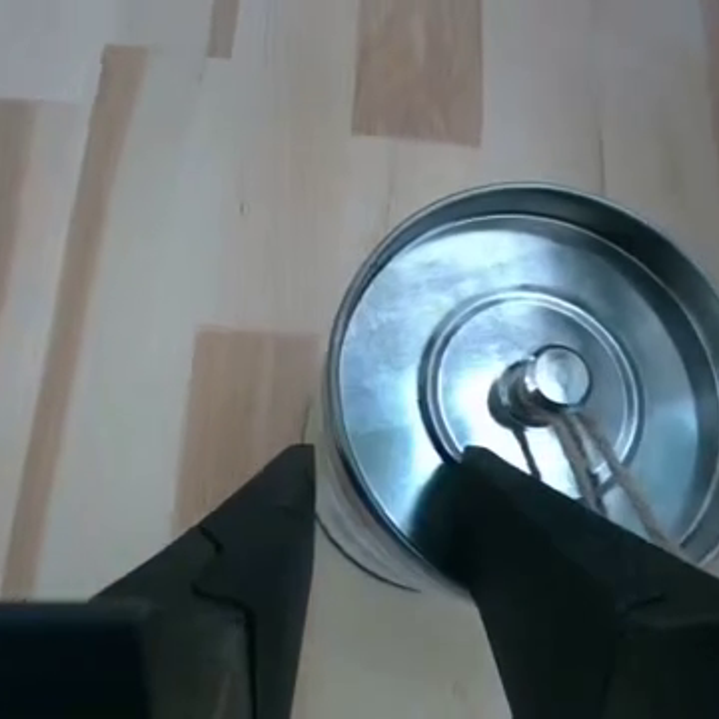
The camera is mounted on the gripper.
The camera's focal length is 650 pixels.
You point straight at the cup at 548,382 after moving 22 mm to the right and 20 mm up.
